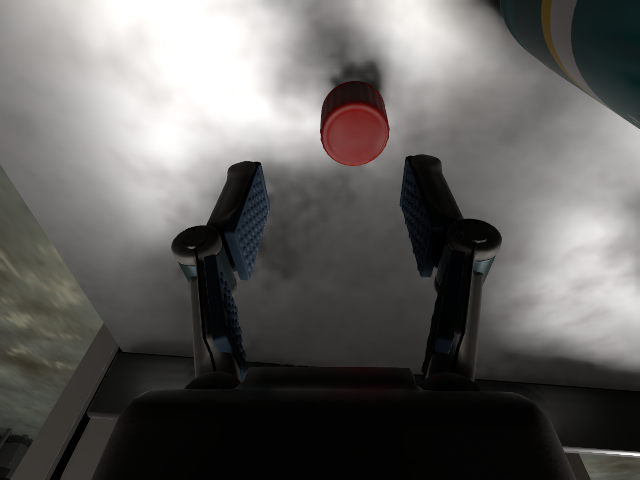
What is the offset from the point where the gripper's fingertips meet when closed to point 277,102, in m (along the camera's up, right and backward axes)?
(0.059, -0.029, -0.049)

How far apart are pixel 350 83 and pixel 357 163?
4.1 centimetres

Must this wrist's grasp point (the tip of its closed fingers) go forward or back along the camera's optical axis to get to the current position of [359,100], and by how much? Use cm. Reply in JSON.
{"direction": "forward", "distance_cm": 2.1}

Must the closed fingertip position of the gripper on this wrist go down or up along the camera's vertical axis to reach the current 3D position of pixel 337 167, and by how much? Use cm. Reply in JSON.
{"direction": "up", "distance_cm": 2.9}

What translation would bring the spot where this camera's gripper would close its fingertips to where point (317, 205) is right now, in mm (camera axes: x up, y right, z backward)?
(7, -7, -96)

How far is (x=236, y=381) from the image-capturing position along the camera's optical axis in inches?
2.76

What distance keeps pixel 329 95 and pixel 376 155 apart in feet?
0.135

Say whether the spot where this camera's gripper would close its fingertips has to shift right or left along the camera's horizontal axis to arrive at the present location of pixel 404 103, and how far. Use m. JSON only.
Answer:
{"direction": "right", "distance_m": 0.041}

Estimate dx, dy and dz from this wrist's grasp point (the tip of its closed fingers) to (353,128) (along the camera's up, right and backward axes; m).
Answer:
(0.038, 0.011, -0.029)

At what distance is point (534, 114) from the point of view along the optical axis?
0.183 m

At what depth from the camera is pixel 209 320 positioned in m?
0.083

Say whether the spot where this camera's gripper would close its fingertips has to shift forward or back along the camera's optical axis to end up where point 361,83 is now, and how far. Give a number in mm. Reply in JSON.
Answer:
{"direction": "forward", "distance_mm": 39}

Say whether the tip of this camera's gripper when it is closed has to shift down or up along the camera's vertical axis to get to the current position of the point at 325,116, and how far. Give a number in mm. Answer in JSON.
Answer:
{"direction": "up", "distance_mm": 44}

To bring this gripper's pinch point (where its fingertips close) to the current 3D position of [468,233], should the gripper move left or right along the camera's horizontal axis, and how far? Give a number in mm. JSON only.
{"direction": "right", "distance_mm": 38}

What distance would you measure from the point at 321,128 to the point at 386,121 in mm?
32

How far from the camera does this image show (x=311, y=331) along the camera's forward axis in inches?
13.44

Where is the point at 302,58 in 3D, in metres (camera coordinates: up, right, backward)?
(0.092, -0.009, -0.169)

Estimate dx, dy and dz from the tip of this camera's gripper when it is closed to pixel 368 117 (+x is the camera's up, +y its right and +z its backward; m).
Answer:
(0.042, 0.018, -0.025)

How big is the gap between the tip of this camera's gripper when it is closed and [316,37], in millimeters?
86

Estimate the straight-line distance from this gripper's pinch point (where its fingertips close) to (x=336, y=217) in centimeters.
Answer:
10.3
